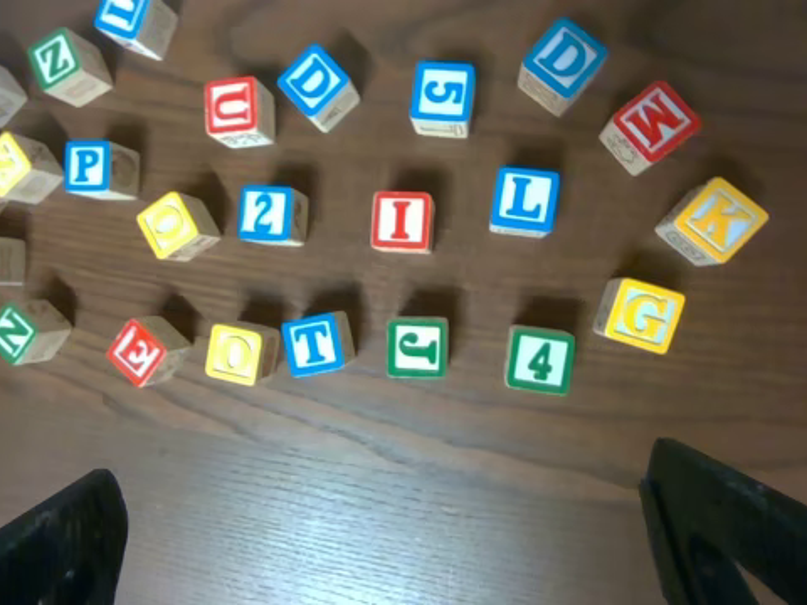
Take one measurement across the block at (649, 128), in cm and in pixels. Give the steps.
True size ~ 3.1 cm
Opposite edges: (628, 102), (668, 152)
Size in the image = sqrt((668 - 628)**2 + (152 - 102)**2) = 64 px
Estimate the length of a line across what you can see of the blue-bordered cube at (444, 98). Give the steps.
True size ~ 3.2 cm
Opposite edges: (411, 95), (473, 102)
Size in the image = sqrt((473 - 411)**2 + (102 - 95)**2) = 62 px
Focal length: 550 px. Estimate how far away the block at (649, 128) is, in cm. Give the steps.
Distance from the camera = focal length * true size / size in the image = 550 * 3.1 / 64 = 26.6 cm
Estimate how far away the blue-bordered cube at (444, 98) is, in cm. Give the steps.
Distance from the camera = focal length * true size / size in the image = 550 * 3.2 / 62 = 28.4 cm
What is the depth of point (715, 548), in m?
0.079
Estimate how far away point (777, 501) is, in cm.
7.0
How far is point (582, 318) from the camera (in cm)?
29.6
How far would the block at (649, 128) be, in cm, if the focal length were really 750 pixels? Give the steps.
Distance from the camera = focal length * true size / size in the image = 750 * 3.1 / 64 = 36.3 cm
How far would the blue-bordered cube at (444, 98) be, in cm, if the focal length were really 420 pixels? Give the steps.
Distance from the camera = focal length * true size / size in the image = 420 * 3.2 / 62 = 21.7 cm
